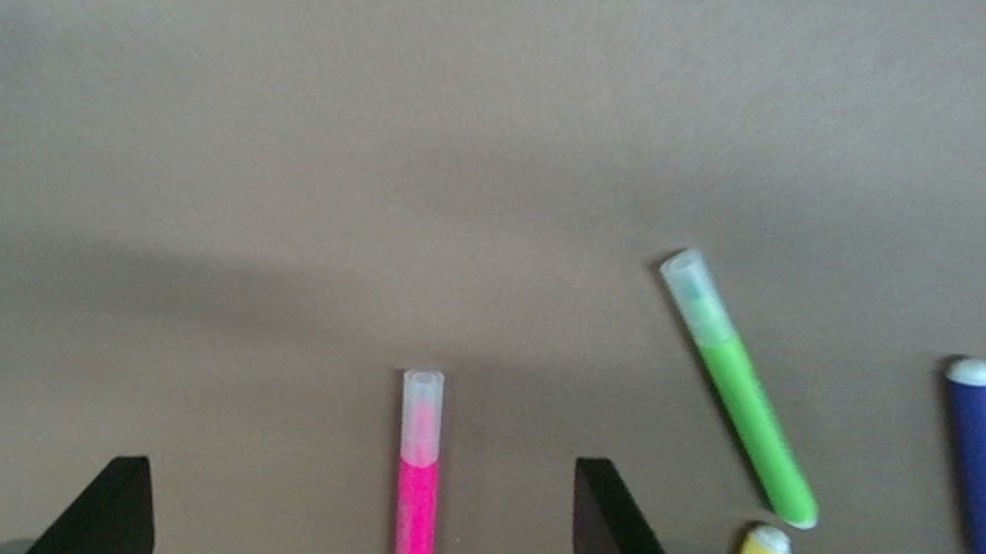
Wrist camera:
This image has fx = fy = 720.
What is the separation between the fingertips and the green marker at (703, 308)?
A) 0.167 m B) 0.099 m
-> A)
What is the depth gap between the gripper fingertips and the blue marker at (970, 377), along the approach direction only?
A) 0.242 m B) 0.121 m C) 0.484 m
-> B)
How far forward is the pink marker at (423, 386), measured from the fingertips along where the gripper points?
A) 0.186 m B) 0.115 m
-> B)
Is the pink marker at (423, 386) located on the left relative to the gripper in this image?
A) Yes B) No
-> B)
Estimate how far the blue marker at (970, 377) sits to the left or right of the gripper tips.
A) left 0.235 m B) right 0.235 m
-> B)
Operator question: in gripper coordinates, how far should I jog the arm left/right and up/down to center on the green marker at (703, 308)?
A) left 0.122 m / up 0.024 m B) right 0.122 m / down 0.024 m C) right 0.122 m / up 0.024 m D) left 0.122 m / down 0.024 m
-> C)
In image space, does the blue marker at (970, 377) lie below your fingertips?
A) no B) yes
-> A)
